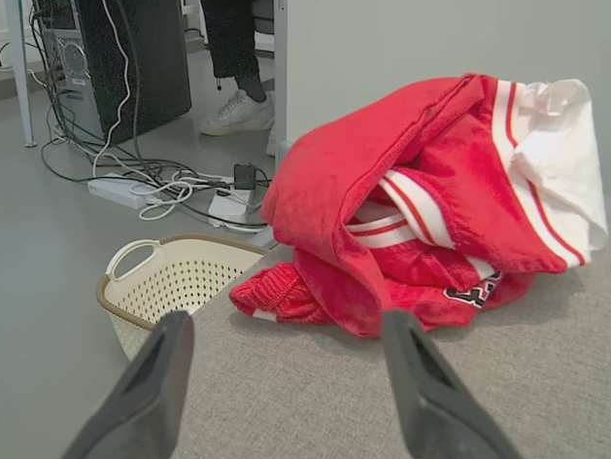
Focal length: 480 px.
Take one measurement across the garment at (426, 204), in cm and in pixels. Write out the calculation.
Actual size ≈ 20.0 cm
Endpoints: (271, 224), (601, 182)
Apparent size = sqrt((601 - 271)^2 + (224 - 182)^2) = 333 px
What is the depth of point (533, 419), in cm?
22.8
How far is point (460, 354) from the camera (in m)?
0.264
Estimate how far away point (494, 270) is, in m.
0.259
